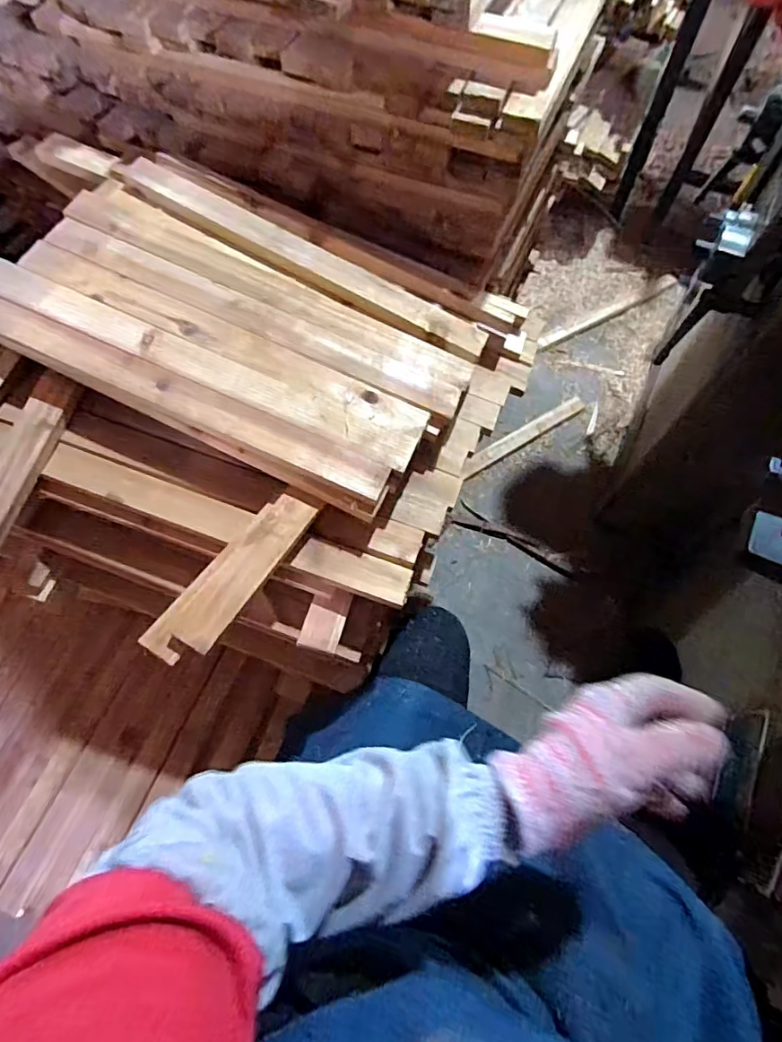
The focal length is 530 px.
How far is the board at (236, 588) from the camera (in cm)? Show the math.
Opposite edges: (306, 503), (159, 659)
Actual size ~ 21.1 cm
Apparent size = sqrt((306 - 159)**2 + (659 - 503)**2) = 214 px
Distance from the camera = focal length * actual size / apparent size = 530 * 21.1 / 214 = 52.3 cm
